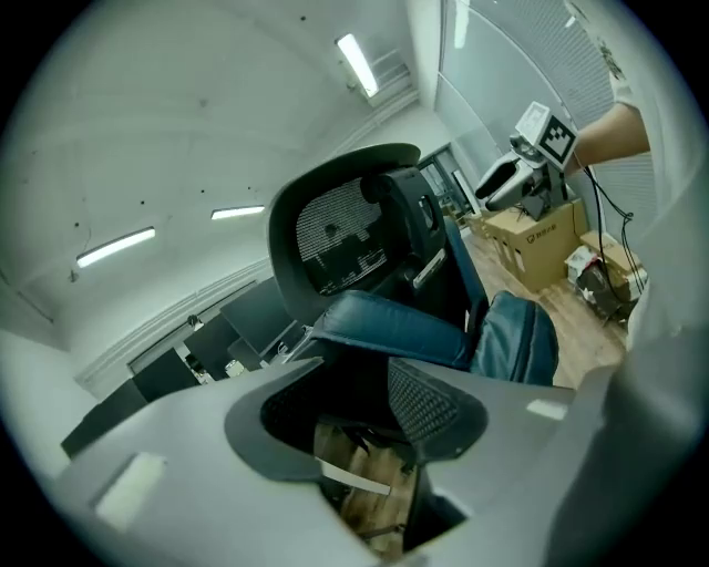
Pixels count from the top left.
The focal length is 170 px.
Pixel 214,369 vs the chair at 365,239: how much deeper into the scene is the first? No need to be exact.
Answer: about 56 cm
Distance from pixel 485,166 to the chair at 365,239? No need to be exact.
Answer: about 318 cm
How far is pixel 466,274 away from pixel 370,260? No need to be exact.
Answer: about 18 cm
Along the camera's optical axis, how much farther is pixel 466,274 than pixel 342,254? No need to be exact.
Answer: about 6 cm
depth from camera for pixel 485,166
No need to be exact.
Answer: about 192 cm
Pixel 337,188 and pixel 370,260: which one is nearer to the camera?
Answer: pixel 337,188
